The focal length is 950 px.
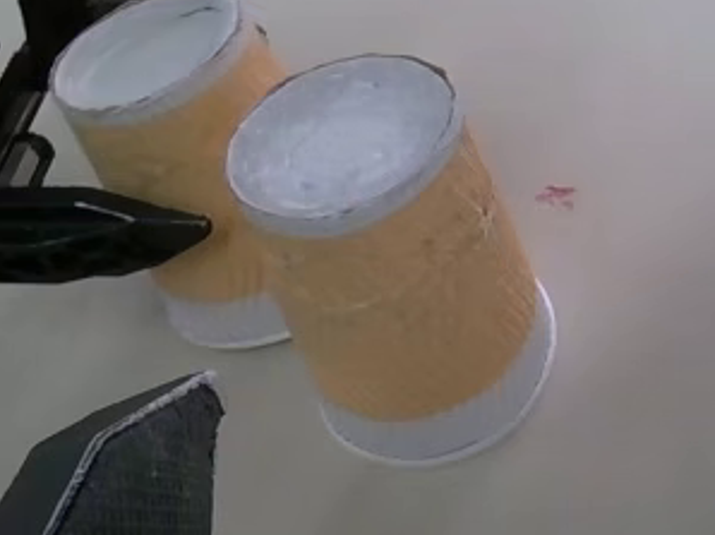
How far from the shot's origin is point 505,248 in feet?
0.750

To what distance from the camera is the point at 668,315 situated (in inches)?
10.00

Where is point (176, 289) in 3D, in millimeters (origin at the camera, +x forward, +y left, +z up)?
(291, 54, -7)

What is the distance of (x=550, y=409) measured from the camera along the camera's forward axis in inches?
9.61

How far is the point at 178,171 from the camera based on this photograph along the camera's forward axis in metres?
0.263

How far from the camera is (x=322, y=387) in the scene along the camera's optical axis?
0.238 m

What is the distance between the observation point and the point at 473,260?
0.216 meters

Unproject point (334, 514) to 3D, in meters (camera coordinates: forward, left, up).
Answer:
(0.239, 0.005, -0.063)

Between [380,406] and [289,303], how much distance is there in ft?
0.116

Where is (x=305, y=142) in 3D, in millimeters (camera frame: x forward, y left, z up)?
(211, 11, 27)

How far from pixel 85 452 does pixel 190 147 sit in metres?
0.189

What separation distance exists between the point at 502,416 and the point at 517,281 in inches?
1.39

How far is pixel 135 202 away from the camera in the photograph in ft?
0.886

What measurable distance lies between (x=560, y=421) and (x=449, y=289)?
0.054 metres

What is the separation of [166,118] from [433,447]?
0.361 feet

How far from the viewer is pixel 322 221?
197 millimetres

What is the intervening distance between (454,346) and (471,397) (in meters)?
0.020

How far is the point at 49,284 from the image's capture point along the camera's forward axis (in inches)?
11.14
